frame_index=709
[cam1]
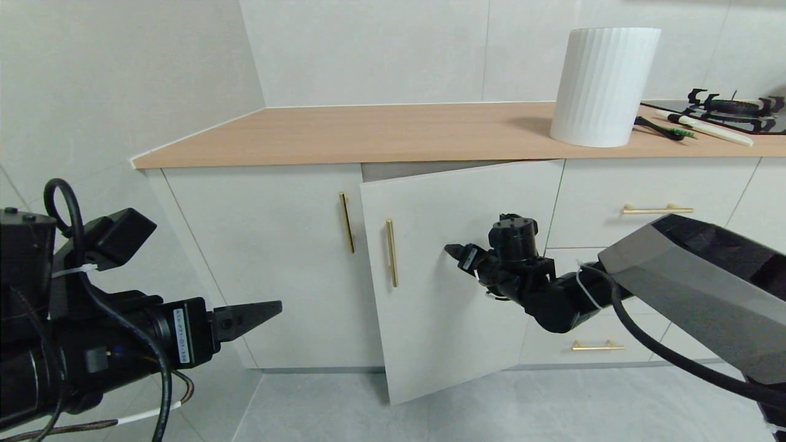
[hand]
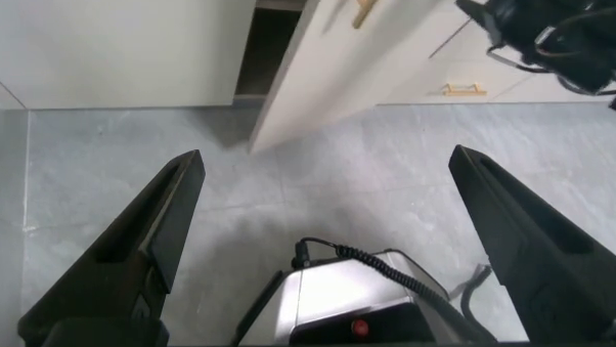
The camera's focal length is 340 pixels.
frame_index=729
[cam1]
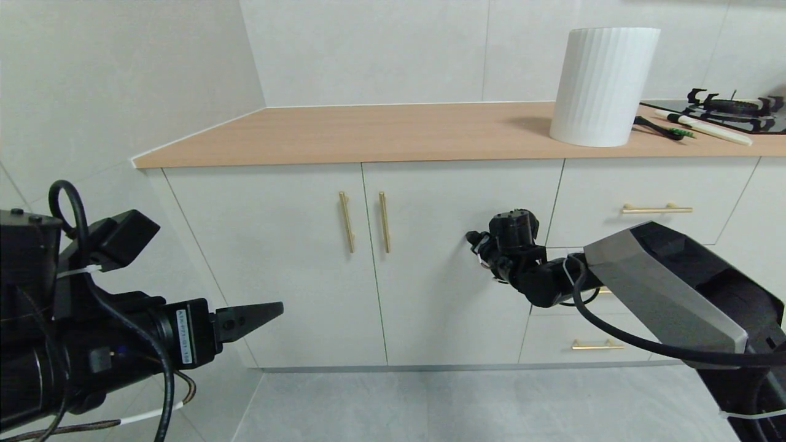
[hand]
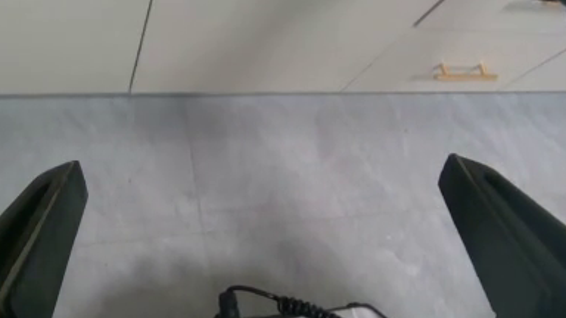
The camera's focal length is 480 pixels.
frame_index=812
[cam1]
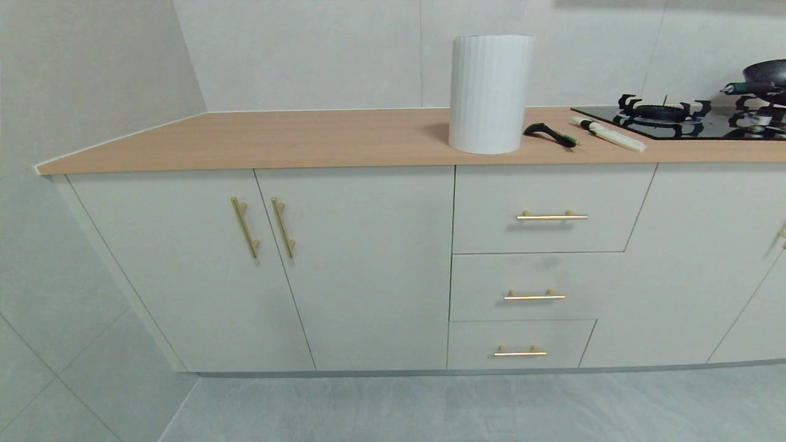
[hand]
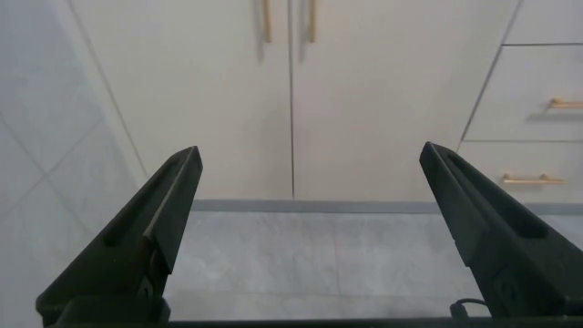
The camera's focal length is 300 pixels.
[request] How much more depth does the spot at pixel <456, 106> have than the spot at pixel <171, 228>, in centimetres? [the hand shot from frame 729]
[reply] 38.6 cm.
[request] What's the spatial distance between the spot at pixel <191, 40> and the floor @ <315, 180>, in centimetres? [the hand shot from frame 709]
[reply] 47.8 cm.
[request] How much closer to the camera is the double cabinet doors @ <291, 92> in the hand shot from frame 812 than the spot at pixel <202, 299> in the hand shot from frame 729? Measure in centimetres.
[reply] 15.7 cm.
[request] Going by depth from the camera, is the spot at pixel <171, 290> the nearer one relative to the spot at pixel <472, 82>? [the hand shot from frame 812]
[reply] No.
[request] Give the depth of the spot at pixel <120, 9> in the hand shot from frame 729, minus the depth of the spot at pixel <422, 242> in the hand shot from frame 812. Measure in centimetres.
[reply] -29.1 cm.
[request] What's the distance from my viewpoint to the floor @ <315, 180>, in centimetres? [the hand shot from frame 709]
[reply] 89.2 cm.
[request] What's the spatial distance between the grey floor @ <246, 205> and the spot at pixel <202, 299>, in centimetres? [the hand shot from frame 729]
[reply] 19.2 cm.
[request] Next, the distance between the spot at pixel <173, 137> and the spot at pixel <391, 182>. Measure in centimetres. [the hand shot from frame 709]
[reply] 60.3 cm.
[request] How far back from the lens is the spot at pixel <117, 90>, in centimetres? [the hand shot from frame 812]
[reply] 63.5 cm.
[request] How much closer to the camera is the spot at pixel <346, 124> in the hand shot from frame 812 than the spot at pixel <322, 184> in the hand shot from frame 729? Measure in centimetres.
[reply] 28.9 cm.
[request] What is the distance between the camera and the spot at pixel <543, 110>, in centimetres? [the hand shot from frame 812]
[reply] 63.6 cm.
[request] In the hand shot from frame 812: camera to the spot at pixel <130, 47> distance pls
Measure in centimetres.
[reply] 57.6 cm.
